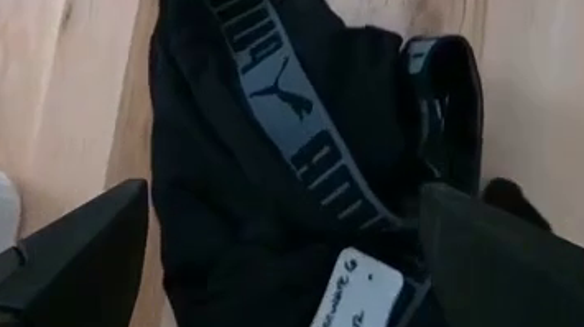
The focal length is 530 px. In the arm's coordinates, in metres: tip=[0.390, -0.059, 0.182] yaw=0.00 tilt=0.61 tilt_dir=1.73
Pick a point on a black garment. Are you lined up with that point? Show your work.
Black garment: at (282, 217)
Going straight down, the gripper lands at: (293, 240)
Gap right in the image ≈ -0.005 m
Gap up in the image ≈ 0.009 m
Image right, in the arm's axes = (cos(yaw), sin(yaw)) = (cos(0.00), sin(0.00)) = (1.000, 0.000)
Image up, in the arm's axes = (-sin(yaw), cos(yaw)) = (0.000, 1.000)
Move = gap right × image right + gap up × image up = -0.005 × (1.000, 0.000) + 0.009 × (0.000, 1.000) = (-0.005, 0.009) m
Goal = tip + move = (0.390, -0.059) + (-0.005, 0.009) = (0.385, -0.050) m
Distance to move = √((-0.005)² + 0.009²) = 0.010 m
Lined up (within 0.02 m)? 0.010 < 0.02, so yes
